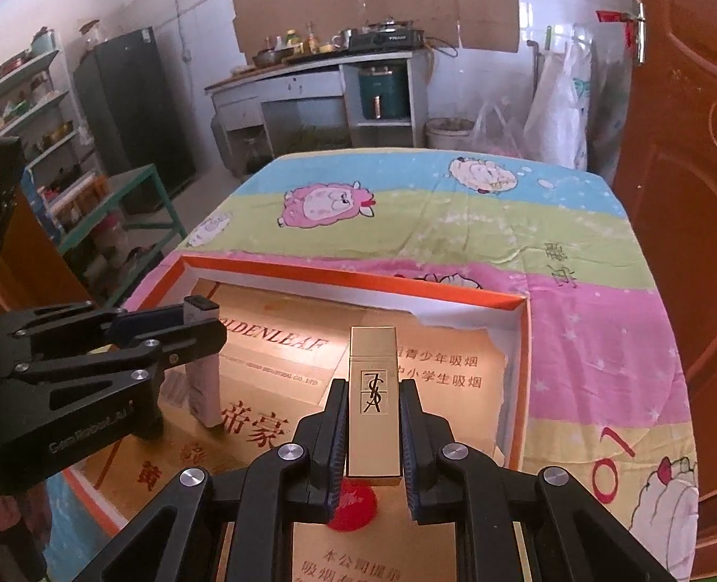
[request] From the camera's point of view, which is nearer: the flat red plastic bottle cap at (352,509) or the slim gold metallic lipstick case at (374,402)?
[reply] slim gold metallic lipstick case
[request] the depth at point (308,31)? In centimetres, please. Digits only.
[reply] 152.9
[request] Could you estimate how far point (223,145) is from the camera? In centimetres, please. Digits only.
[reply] 198.2
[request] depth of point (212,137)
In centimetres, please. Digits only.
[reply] 230.7
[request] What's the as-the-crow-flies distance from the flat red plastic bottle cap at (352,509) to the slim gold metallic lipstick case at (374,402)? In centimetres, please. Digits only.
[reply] 6.8
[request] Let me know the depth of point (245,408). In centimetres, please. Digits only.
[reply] 18.8
